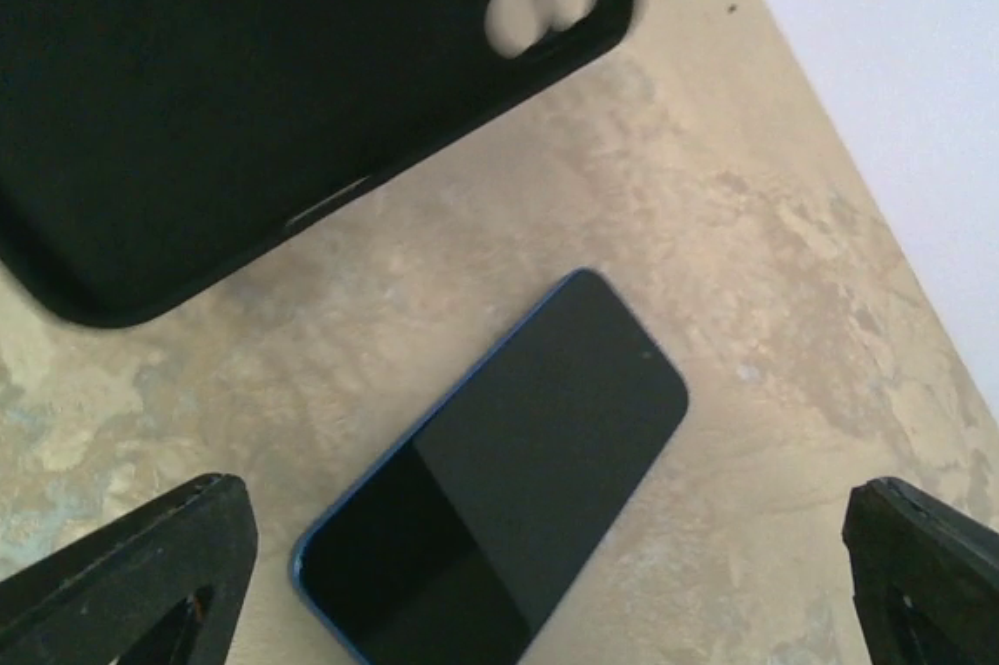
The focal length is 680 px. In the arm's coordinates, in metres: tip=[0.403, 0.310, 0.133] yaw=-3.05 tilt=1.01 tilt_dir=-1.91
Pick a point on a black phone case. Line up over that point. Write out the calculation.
Black phone case: at (216, 65)
Where the gripper would land: (321, 545)
Offset right in the picture ≈ -0.054 m
Offset up in the picture ≈ 0.080 m
Picture right, in the arm's axes = (cos(yaw), sin(yaw)) = (cos(-3.05), sin(-3.05)) = (-0.996, -0.091)
Picture up, in the arm's axes = (-sin(yaw), cos(yaw)) = (0.091, -0.996)
Move = offset right × picture right + offset up × picture up = -0.054 × (-0.996, -0.091) + 0.080 × (0.091, -0.996) = (0.061, -0.075) m
Target = tip + move = (0.403, 0.310) + (0.061, -0.075) = (0.464, 0.235) m
Distance to move = √(0.061² + (-0.075)²) = 0.097 m
Lined up before the move (within 0.02 m)? 0.097 ≥ 0.02, so no
